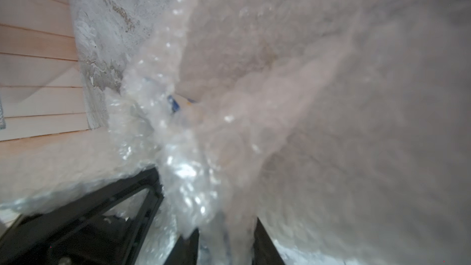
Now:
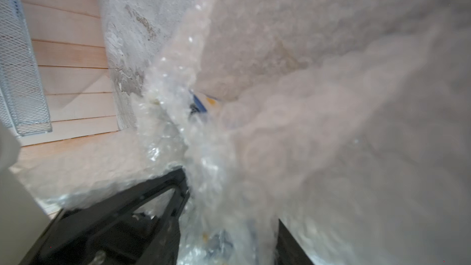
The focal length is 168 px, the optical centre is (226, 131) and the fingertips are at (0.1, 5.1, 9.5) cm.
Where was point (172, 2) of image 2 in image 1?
out of view
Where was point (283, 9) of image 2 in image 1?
[267, 14]
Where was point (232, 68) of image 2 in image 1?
[216, 68]
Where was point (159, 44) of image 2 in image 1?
[138, 37]
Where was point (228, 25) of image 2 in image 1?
[211, 27]
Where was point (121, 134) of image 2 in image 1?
[91, 133]
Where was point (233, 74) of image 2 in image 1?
[217, 74]
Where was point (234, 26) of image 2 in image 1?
[217, 28]
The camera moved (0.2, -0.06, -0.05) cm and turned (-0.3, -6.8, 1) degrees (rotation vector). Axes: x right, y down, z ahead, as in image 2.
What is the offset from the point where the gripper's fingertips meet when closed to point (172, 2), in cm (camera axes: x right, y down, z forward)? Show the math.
Same point in image 1: out of view, so can't triangulate
Depth: about 17.5 cm
Right of the camera: about -5.6 cm
Down from the camera: about -12.5 cm
From the fingertips = (right, down, depth) - fingertips = (-5.6, -12.5, 17.5) - (0.1, 5.1, 9.5) = (-5.7, -17.6, 8.0) cm
Would closing now pinch that exact spot? no
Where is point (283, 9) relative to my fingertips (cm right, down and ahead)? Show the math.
Same point in image 1: (267, 14)
Lens distortion: small
With the camera's turn undone = (267, 14) rotated by (0.3, 6.8, -1) degrees = (287, 7)
Disparity in x = 287 - 283 = 4 px, too small to triangulate
Depth: about 9.6 cm
Right of the camera: about 3.2 cm
Down from the camera: about -6.4 cm
From the fingertips = (right, down, depth) - fingertips = (3.2, -6.4, 9.6) - (0.1, 5.1, 9.5) = (3.1, -11.5, 0.1) cm
Would closing now pinch that exact spot? no
